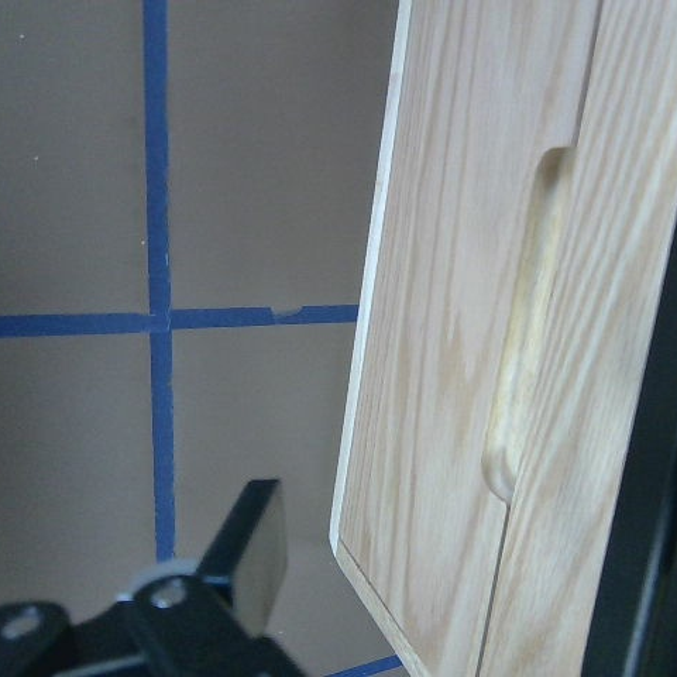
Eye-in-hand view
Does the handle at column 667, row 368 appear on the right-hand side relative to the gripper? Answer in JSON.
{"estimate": true}
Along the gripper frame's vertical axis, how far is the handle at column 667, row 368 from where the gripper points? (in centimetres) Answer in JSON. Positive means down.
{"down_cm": -3.7}
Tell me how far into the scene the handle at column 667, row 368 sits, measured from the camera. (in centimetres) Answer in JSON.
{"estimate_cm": 13.3}
